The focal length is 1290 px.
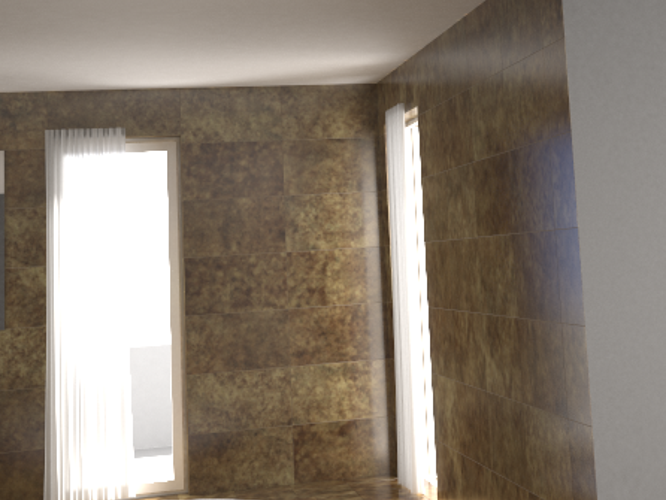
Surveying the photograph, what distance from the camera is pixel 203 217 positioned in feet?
27.4

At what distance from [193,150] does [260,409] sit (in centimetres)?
167

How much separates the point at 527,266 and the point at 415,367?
7.62ft

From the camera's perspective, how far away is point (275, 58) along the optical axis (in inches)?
287

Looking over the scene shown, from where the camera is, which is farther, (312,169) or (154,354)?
(154,354)

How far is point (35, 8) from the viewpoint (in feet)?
18.4

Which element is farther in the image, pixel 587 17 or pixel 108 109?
pixel 108 109

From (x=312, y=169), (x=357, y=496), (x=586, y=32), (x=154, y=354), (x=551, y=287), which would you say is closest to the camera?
(x=586, y=32)

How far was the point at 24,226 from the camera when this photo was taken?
26.9 ft

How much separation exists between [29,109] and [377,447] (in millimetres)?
3030

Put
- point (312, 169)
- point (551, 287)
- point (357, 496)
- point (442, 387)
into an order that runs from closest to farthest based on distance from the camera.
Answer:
point (551, 287), point (442, 387), point (357, 496), point (312, 169)

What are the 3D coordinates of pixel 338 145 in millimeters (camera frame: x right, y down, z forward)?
(35, -685, 8480)

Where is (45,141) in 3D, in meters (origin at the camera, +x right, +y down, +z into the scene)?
(-1.75, -0.69, 8.18)

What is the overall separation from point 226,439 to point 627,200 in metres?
4.20

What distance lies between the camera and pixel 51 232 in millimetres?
8178

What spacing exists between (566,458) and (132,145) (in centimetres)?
424

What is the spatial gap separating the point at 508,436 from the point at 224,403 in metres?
2.90

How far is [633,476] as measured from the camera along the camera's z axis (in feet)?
15.6

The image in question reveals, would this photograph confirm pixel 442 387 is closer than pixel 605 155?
No

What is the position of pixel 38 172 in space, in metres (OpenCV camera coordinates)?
(-1.79, -0.50, 8.21)

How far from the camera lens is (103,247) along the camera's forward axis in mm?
8228

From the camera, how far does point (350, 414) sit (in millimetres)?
8469

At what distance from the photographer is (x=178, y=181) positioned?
8448 millimetres
